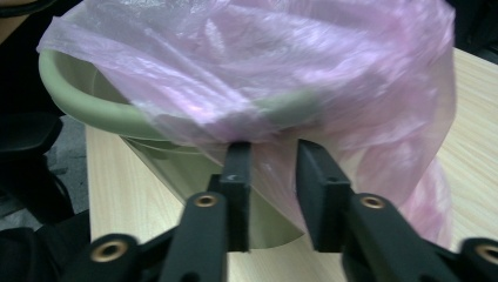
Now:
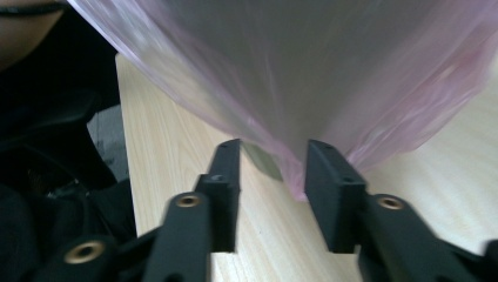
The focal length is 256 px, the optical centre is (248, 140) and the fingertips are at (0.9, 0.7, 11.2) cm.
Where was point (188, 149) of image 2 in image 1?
[157, 200]
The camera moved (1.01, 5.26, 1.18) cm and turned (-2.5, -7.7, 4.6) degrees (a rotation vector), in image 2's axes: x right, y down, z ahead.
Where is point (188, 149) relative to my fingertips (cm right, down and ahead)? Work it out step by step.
Same point in image 1: (157, 200)
Lens distortion: small
Without the rotation = (157, 200) rotated by (2.5, 7.7, -4.6) degrees = (199, 192)
Shift in y = 192 - 149 = 43 px
Pixels from centre = 192 - 140 = 52 px
Depth = (focal length × move down - pixels from centre × move ahead) / shift = (256 × 5.26 - 52 × 1.18) / 43 = (1346.56 - 61.36) / 43 = 1285.2 / 43 = 29.9 cm
Right of the camera = (x - centre x) × depth / focal length = (188 - 248) × 29.9 / 256 = -7.0 cm
Down from the camera = (y - centre y) × depth / focal length = (149 - 140) × 29.9 / 256 = 1.1 cm
From the fingertips = (right, down, depth) - fingertips = (-7.0, 1.1, 29.9) - (0.9, 0.7, 11.2) = (-7.9, 0.4, 18.7) cm
Would closing now pinch that exact spot? no
